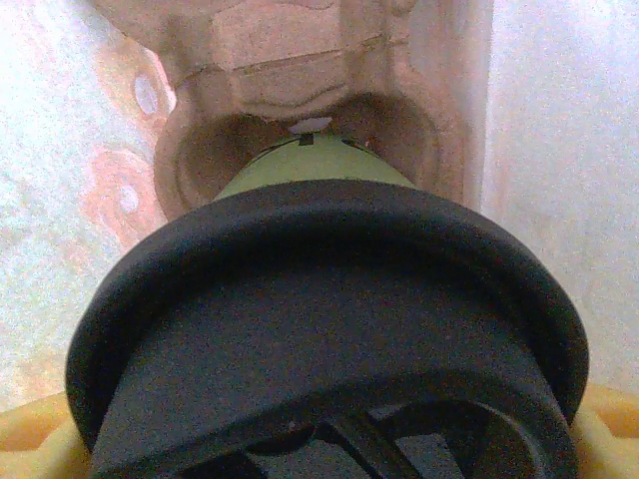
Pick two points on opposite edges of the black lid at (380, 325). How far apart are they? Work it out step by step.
Physical size ≈ 8.3 cm
Edge pixels: (77, 331), (579, 322)
Apparent size = √((579 - 77)² + (331 - 322)²) = 502 px
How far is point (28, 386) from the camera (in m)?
0.236
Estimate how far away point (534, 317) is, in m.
0.068
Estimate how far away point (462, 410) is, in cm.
6.5
